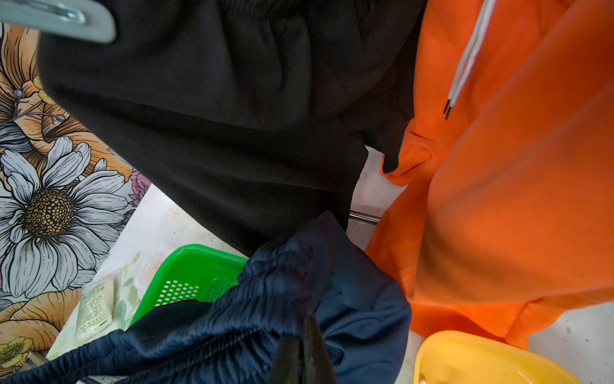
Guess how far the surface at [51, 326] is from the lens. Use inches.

~20.2 in

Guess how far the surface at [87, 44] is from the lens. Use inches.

~3.5 in

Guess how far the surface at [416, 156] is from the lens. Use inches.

~13.7 in

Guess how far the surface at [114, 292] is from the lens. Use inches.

~19.6 in

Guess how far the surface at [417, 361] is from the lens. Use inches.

~10.1 in

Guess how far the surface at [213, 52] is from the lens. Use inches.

~4.7 in

